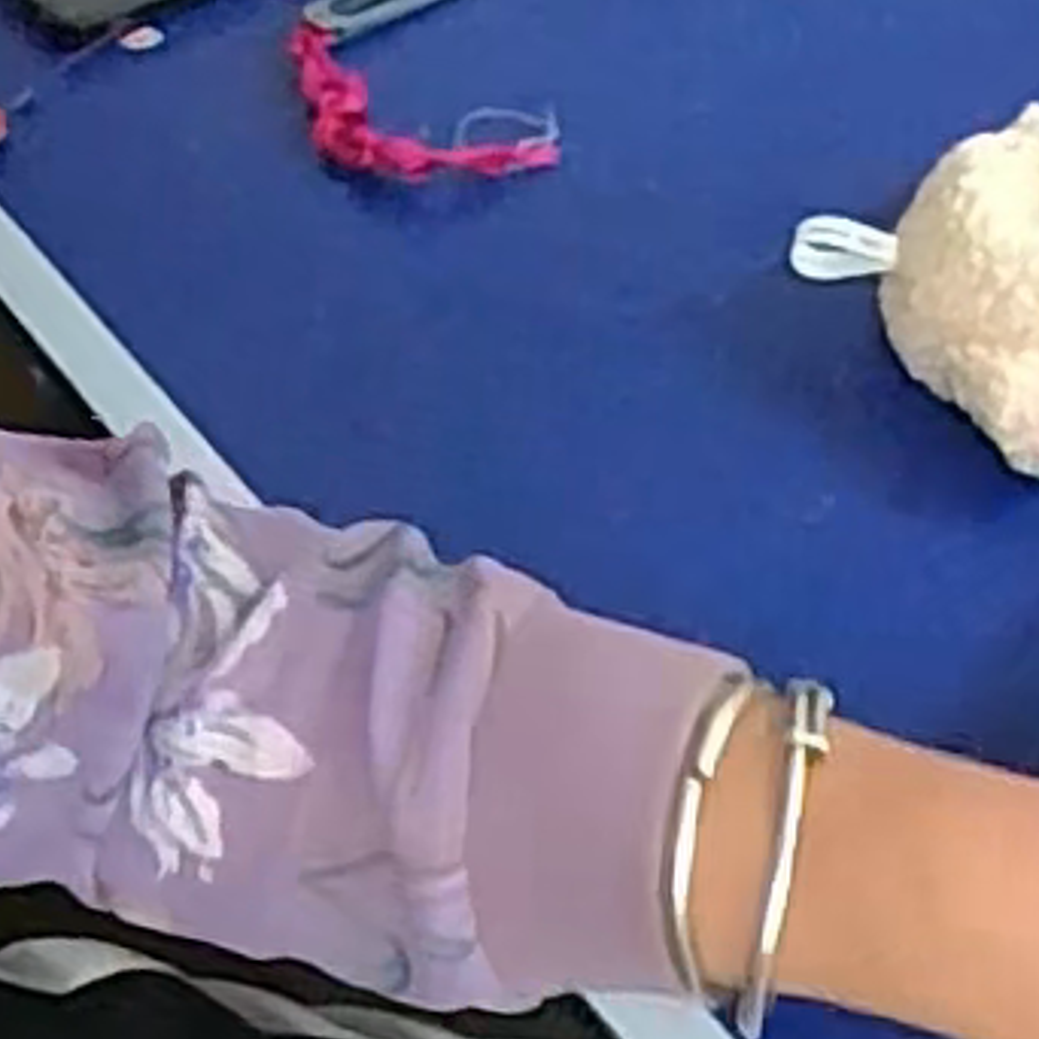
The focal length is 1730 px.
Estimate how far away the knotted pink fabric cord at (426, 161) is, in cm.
56.7
